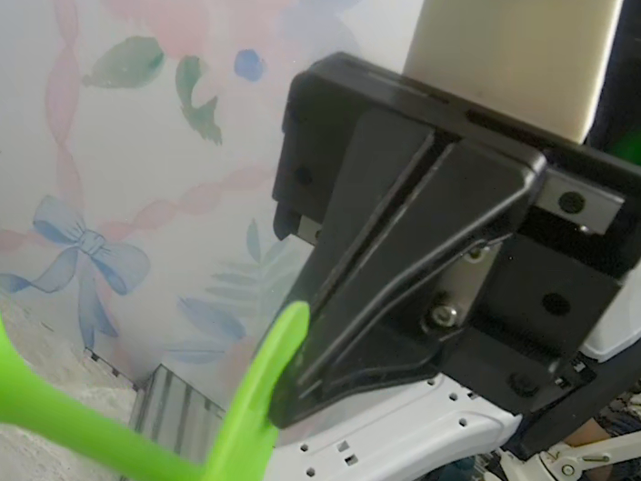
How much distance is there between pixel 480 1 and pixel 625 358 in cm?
38.5

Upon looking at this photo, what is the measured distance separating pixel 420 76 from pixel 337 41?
0.439 m

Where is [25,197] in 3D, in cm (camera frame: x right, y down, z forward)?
(-33.4, -4.5, 63.9)

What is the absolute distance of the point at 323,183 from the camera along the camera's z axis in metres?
0.200

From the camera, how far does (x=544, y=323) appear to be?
18.7 centimetres

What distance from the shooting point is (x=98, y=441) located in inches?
4.27

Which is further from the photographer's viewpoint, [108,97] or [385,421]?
[108,97]

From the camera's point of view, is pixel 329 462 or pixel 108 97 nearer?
pixel 329 462

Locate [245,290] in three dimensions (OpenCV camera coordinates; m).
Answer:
(-0.091, 0.055, 0.696)

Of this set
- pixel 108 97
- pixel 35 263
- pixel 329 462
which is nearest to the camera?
pixel 329 462

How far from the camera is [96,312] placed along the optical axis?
692mm

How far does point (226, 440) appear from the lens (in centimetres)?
10.0

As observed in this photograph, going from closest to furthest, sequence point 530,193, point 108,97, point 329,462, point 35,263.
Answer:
point 530,193
point 329,462
point 108,97
point 35,263

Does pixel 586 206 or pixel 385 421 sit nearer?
pixel 586 206

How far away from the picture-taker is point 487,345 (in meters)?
0.190

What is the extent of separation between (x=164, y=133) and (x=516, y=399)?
512 mm

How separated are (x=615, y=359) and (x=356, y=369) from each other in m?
0.381

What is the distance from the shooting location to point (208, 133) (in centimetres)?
63.2

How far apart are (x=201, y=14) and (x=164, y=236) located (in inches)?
8.74

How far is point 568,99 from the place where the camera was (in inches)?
6.84

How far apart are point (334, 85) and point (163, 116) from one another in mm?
480

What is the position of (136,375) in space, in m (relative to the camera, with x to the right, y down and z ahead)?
(-0.231, 0.159, 0.723)

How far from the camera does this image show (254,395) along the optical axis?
111mm
